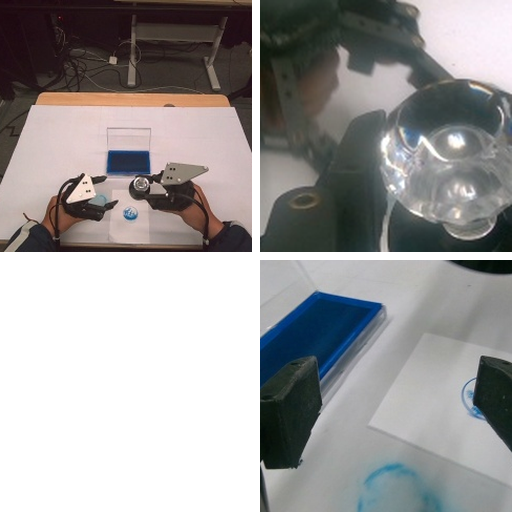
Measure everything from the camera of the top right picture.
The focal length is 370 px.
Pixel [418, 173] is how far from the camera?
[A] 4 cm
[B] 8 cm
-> B
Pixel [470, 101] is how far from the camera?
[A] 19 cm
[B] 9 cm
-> B
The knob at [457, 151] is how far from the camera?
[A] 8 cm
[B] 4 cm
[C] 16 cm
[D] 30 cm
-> A
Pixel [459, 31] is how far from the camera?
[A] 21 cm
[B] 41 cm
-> B
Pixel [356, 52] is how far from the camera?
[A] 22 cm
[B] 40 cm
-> A
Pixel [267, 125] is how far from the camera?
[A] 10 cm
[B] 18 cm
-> B
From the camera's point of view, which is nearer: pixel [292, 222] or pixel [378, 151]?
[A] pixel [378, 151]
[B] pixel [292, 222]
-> B
